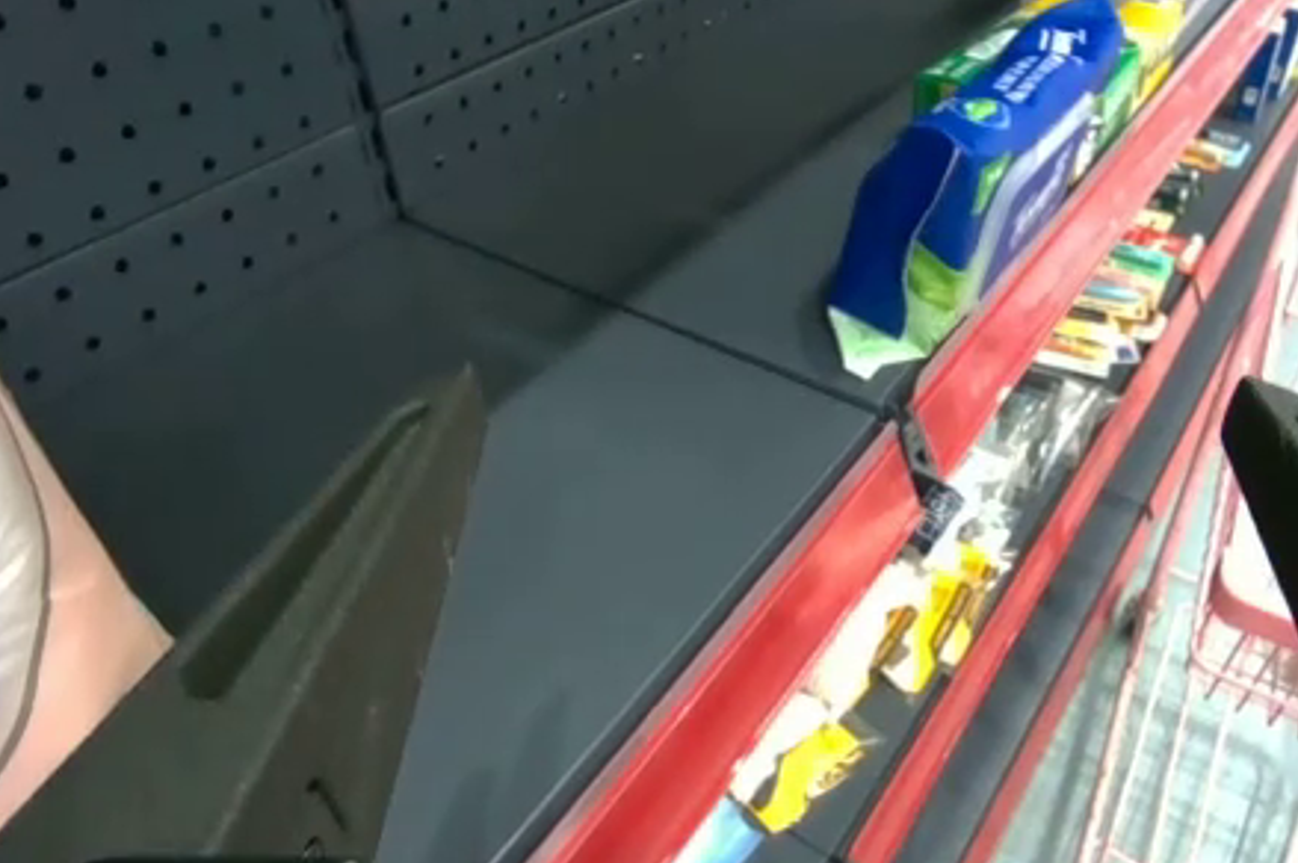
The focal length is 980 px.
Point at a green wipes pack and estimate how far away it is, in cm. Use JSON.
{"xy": [962, 193], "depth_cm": 35.7}
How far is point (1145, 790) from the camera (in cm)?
125.3
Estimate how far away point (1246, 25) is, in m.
0.763
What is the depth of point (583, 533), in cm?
35.6
